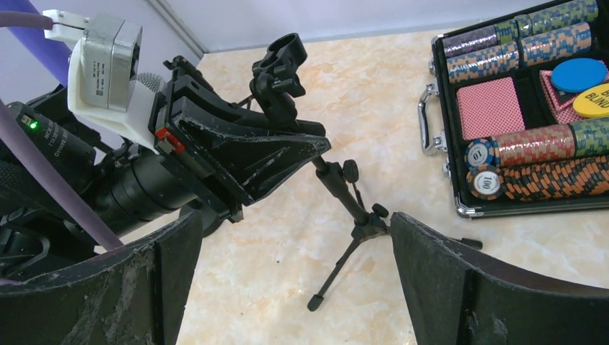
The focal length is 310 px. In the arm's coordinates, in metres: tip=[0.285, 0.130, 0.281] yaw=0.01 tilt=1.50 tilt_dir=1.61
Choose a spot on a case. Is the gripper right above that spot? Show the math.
Case: pixel (475, 208)
Where the gripper would land: (405, 319)
Gap right in the image ≈ 0.101 m
Gap up in the image ≈ 0.098 m
Image right, in the arm's axes = (cos(yaw), sin(yaw)) = (cos(0.01), sin(0.01)) = (1.000, 0.010)
Image up, in the arm's axes = (-sin(yaw), cos(yaw)) = (-0.010, 1.000)
Move = gap right * image right + gap up * image up = 0.101 * (1.000, 0.010) + 0.098 * (-0.010, 1.000) = (0.100, 0.099) m
Goal = tip + move = (0.285, 0.130) + (0.100, 0.099) = (0.385, 0.229) m
Length of the move = sqrt(0.100^2 + 0.099^2) = 0.141 m
Lined up (within 0.02 m)? 0.141 >= 0.02, so no
